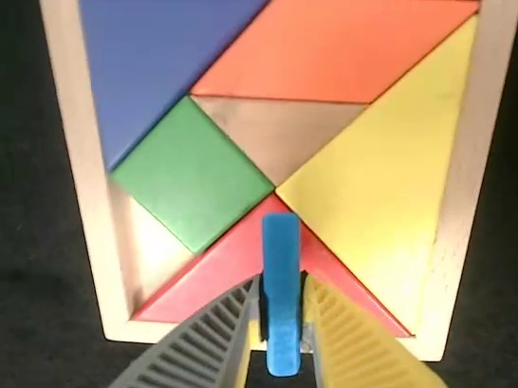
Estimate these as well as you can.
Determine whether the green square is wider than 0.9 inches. yes
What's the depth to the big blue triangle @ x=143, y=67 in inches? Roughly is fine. 5 inches
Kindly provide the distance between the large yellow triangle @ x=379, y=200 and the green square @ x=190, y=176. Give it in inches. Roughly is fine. 2 inches
